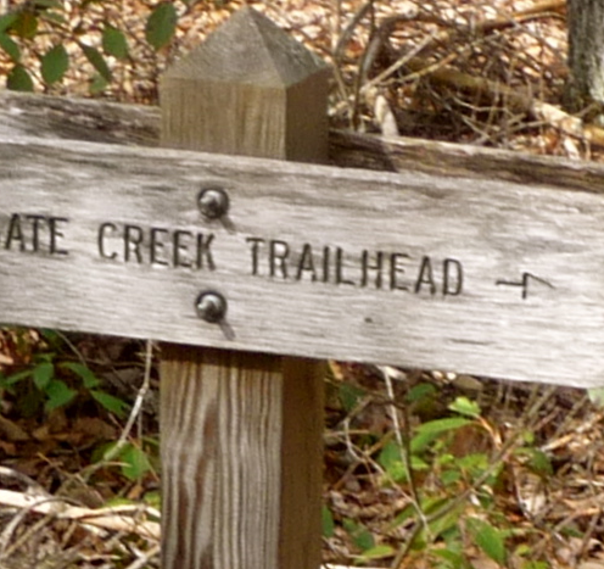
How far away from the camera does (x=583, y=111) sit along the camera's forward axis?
8.40 meters

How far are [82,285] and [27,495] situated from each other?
8.18 ft

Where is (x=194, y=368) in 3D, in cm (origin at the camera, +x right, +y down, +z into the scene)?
(-14, 11, 237)

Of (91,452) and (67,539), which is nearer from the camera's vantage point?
(67,539)

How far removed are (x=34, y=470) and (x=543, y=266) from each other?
12.4 ft

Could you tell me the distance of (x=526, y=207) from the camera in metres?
2.14

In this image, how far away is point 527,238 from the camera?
215 cm

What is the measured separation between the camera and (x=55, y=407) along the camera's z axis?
5568 millimetres

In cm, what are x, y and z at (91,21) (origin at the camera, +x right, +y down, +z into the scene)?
(-100, -124, 900)

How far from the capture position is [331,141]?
2391 mm

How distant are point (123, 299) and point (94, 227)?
0.31ft

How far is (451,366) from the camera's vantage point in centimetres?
221

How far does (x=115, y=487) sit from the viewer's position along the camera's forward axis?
551cm

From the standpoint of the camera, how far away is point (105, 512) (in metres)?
4.41

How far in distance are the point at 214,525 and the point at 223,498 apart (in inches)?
1.4

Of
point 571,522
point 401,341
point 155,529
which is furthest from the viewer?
point 571,522

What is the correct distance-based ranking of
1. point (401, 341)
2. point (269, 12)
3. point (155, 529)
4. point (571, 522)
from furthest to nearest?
point (269, 12) > point (571, 522) > point (155, 529) > point (401, 341)

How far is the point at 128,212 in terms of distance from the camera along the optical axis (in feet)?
7.45

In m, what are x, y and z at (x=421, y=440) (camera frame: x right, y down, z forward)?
(0.28, 0.37, 4.44)

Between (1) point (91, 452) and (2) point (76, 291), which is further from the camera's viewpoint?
(1) point (91, 452)

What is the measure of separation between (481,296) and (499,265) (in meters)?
0.04

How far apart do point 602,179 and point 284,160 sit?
0.37 m
